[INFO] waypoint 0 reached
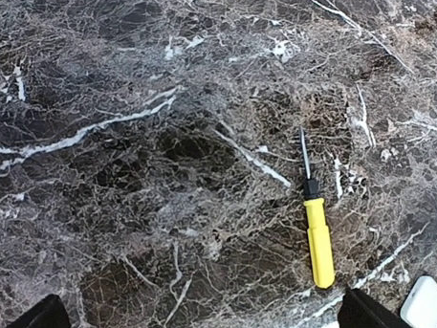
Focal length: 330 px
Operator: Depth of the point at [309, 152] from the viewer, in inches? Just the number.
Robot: 12.1
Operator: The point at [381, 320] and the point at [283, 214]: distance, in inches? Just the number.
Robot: 8.5
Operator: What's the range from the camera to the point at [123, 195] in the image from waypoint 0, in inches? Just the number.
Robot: 10.5
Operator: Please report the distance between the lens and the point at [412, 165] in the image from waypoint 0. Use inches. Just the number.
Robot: 13.1
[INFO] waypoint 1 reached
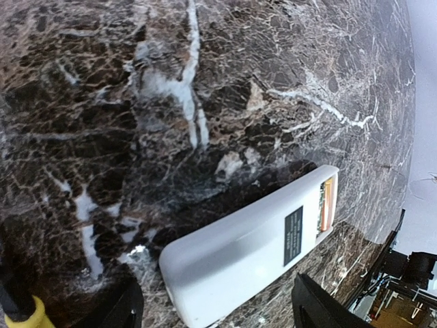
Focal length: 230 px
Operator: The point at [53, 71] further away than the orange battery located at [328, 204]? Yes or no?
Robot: no
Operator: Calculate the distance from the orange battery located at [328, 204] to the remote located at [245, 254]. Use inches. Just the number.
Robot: 3.1
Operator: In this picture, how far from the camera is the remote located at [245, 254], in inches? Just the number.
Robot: 4.1
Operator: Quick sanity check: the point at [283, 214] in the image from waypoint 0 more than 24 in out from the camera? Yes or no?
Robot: no
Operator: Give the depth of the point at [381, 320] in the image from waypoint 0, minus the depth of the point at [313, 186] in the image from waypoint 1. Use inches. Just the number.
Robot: -2.2
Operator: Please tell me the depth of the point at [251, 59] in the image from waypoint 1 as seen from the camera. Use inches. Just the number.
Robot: 4.2
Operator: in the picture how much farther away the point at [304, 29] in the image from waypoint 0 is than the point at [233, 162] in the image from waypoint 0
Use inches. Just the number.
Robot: 1.9
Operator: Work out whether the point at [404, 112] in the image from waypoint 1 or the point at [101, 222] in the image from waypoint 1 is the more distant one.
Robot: point at [404, 112] in the image from waypoint 1
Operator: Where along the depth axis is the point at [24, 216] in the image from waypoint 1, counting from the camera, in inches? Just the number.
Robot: 2.5
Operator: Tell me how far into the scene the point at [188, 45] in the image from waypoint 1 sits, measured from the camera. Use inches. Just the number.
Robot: 3.4
